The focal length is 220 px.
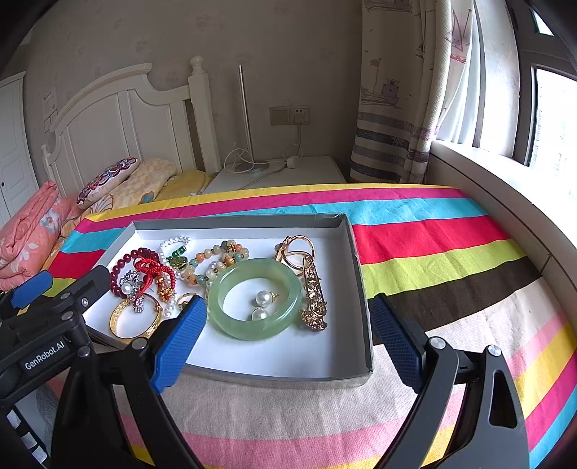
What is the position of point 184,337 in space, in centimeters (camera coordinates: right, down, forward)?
(-4.6, 4.3, 8.2)

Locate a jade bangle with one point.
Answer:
(254, 299)

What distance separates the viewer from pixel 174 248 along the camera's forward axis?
24.7 cm

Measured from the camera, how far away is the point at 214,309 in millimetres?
158

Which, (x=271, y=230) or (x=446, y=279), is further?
(x=271, y=230)

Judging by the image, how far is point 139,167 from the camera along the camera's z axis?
2.721ft

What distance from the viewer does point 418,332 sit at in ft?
0.240

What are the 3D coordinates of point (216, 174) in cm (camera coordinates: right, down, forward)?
(-33.6, -29.6, 95.7)

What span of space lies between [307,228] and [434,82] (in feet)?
1.419

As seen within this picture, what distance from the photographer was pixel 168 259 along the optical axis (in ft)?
0.737

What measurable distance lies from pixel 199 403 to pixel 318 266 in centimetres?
16.1

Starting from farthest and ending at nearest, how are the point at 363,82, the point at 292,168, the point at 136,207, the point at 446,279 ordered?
the point at 292,168, the point at 363,82, the point at 136,207, the point at 446,279

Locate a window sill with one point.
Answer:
[505,195]

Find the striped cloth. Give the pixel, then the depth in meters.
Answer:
[451,260], 0.205 meters

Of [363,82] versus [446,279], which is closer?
[446,279]

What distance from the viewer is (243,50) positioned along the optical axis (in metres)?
0.689

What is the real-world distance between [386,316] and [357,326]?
64mm

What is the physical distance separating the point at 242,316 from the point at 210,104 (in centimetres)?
98.5

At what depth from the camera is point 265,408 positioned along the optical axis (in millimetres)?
113

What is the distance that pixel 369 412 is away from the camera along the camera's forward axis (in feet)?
0.341
